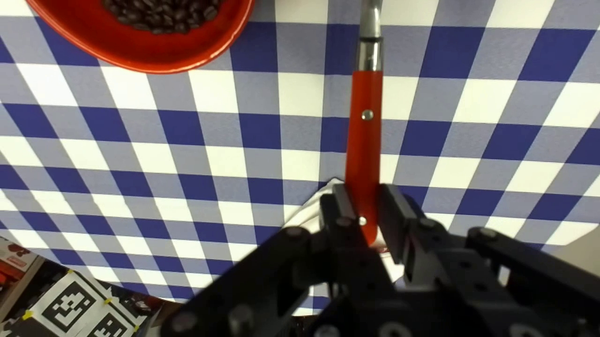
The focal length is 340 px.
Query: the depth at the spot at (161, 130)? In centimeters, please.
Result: 35.7
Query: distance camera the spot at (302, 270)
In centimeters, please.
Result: 11.6
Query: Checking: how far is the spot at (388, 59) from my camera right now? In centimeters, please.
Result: 28.8
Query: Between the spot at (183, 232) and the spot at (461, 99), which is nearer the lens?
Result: spot at (461, 99)
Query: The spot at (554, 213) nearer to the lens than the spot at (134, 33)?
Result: No
